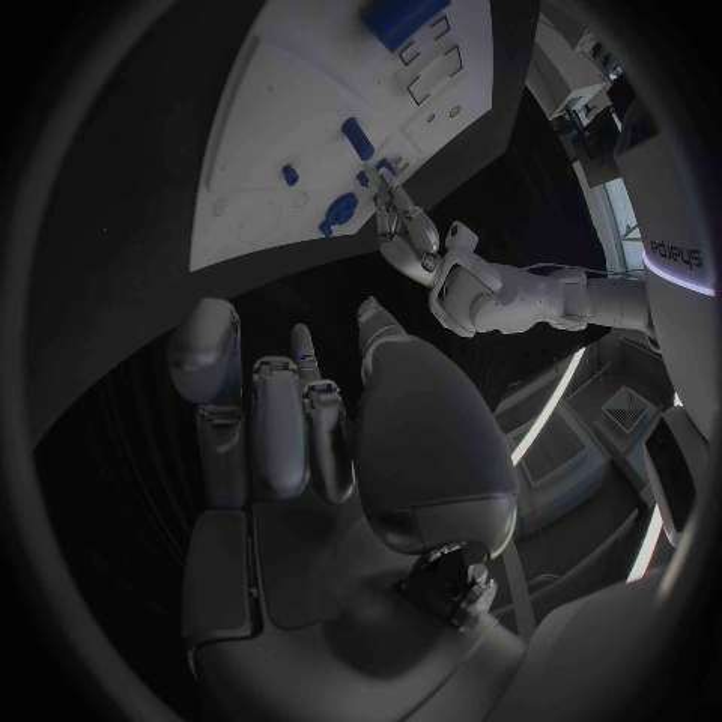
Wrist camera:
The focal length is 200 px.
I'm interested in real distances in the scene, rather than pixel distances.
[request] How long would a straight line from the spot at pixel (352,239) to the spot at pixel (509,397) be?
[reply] They're about 265.2 cm apart.
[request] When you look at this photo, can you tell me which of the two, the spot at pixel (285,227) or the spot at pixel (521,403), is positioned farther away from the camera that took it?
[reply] That's the spot at pixel (521,403).
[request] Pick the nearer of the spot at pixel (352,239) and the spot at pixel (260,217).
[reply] The closer one is the spot at pixel (260,217).
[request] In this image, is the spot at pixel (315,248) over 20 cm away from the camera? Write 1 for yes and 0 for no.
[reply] 1
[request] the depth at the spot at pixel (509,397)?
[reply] Roughly 215.0 cm.
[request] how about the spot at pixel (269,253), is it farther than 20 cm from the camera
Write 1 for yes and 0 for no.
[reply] 1
